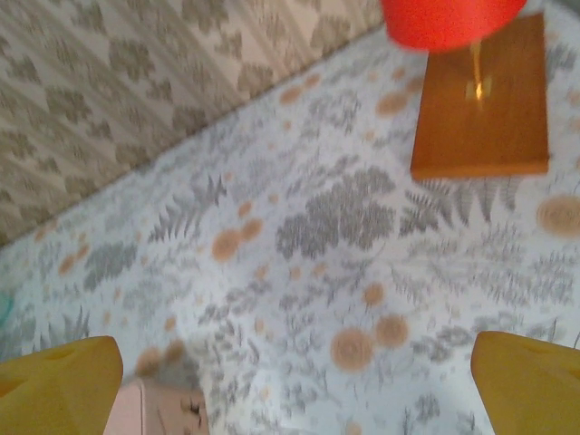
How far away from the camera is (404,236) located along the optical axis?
355 millimetres

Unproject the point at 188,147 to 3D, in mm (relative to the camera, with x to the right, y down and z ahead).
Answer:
(-188, -127, 640)

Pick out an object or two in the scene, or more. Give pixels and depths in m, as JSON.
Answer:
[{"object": "block", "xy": [480, 103], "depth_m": 0.369}]

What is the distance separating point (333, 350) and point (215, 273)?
0.191 meters

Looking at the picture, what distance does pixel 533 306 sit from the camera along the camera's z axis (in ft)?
0.898

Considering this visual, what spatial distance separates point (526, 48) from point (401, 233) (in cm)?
24.3

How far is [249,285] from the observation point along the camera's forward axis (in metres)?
0.417

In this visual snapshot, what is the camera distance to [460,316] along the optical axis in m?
0.295

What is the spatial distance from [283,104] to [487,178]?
334mm

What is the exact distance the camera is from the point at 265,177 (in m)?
0.499

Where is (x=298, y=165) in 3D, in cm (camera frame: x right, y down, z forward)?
(0.8, -7.0, 47.9)

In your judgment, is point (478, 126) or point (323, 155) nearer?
point (478, 126)

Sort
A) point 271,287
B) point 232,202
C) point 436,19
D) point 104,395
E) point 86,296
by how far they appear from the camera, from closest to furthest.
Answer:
1. point 104,395
2. point 436,19
3. point 271,287
4. point 232,202
5. point 86,296

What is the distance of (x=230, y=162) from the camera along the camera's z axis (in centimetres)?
55.5

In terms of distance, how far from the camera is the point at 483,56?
0.398 m

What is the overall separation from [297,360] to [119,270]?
0.354m

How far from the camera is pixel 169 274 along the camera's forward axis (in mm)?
495

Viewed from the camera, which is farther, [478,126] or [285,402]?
[478,126]
